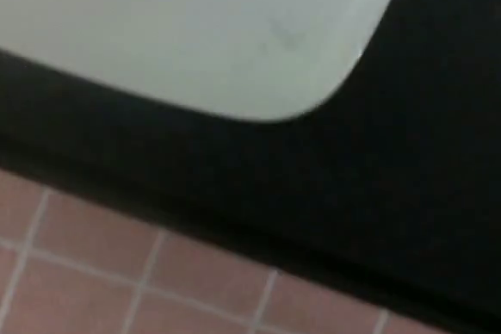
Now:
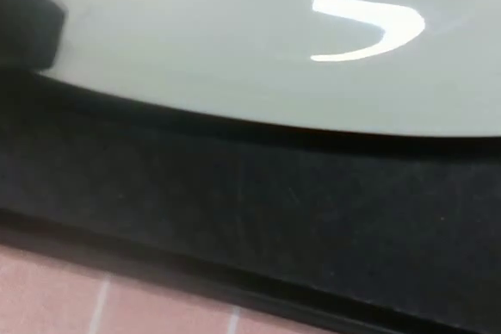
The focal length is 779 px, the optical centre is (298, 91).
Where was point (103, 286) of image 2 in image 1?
[46, 194]
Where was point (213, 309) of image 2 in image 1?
[145, 227]
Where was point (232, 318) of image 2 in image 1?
[161, 237]
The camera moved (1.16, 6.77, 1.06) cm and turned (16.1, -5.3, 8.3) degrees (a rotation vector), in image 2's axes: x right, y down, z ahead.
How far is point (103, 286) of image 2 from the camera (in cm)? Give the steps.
Same point in image 1: (46, 194)
Lens distortion: small
Corrected for the turn = (46, 194) rotated by (-16.1, 5.3, -8.3) degrees = (140, 459)
Parallax in y = 459 − 286 = 173 px
Pixels from centre = 459 − 91 = 368 px
Depth = (focal length × move down − pixels from centre × move ahead) ÷ parallax = (779 × 6.77 − 368 × 1.06) ÷ 173 = (5273.83 − 390.08) ÷ 173 = 4883.75 ÷ 173 = 28.2 cm
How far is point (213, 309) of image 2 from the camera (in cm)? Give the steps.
Same point in image 1: (145, 227)
Lens distortion: small
Corrected for the turn = (145, 227) rotated by (-16.1, 5.3, -8.3) degrees = (247, 485)
Parallax in y = 485 − 309 = 176 px
Pixels from centre = 485 − 91 = 394 px
Depth = (focal length × move down − pixels from centre × move ahead) ÷ parallax = (779 × 6.77 − 394 × 1.06) ÷ 176 = (5273.83 − 417.64) ÷ 176 = 4856.19 ÷ 176 = 27.6 cm
